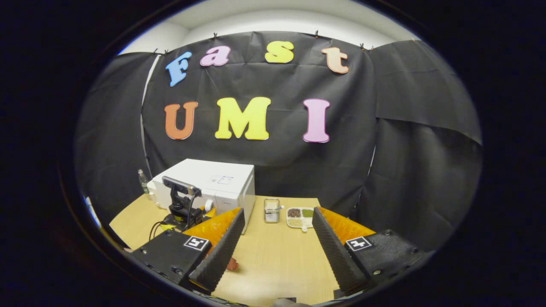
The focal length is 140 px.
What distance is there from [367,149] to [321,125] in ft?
1.29

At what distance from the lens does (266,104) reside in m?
0.80

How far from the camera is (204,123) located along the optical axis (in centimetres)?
82.4

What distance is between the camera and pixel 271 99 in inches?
30.99

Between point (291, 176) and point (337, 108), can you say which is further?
point (291, 176)

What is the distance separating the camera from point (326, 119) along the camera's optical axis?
2.529 ft

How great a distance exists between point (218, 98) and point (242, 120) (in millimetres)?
261

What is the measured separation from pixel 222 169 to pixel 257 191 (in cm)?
41.1

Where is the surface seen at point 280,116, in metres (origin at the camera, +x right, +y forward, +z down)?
(0.031, 0.811, -0.289)

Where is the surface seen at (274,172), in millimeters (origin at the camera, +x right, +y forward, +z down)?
(-6, 895, 118)

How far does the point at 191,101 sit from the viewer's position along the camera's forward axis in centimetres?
76.1

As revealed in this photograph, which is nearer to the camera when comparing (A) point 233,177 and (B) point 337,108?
(A) point 233,177

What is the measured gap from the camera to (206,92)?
759mm

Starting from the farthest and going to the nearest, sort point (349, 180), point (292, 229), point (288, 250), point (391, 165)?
point (349, 180) → point (391, 165) → point (292, 229) → point (288, 250)

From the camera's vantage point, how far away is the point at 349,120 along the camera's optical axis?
2.500ft

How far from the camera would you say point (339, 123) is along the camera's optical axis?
0.77 metres

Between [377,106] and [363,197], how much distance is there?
801 mm

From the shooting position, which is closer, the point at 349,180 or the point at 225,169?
the point at 225,169

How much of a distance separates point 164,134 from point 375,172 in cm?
166.1

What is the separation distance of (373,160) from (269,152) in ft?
2.49

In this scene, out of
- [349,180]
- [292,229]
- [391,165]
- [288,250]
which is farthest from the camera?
[349,180]

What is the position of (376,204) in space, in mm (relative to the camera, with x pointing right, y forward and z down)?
(759, 750, 407)

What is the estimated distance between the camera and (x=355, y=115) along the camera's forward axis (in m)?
0.75
